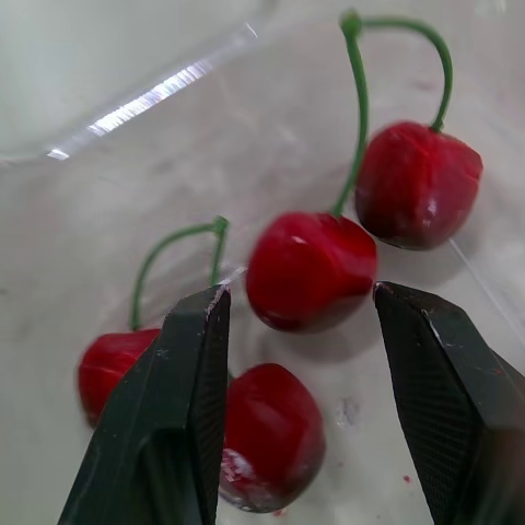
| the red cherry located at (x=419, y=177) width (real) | 0.028 metres |
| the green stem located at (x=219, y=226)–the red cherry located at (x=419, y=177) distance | 0.054 metres |
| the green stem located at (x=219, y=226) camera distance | 0.121 metres |
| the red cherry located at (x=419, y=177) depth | 0.097 metres |
